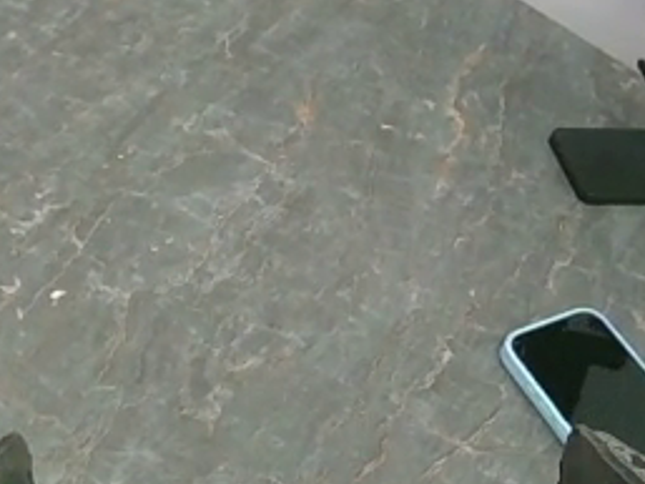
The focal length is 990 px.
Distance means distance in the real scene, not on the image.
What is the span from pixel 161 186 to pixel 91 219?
0.05 metres

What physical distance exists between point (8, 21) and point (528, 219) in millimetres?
371

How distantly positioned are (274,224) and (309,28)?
21.1 cm

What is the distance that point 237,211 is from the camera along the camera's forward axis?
0.59m

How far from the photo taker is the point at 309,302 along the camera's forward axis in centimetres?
55.9

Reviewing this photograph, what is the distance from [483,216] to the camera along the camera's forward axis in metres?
0.64

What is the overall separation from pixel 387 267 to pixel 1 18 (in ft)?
1.03

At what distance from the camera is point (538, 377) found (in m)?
0.54

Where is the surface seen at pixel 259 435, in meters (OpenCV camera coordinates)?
(-0.032, 0.098, 0.490)

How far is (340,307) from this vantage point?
0.56 metres

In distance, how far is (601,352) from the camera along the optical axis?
1.860 ft

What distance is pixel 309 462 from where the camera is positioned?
48.4 centimetres

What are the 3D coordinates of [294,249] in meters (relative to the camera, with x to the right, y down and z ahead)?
(-0.017, 0.005, 0.584)

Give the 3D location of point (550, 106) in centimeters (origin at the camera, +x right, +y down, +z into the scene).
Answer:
(16.9, -9.9, 74.4)

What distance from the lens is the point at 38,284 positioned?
52.5 centimetres

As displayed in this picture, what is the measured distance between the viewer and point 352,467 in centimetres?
48.8

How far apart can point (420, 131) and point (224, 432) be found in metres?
0.29
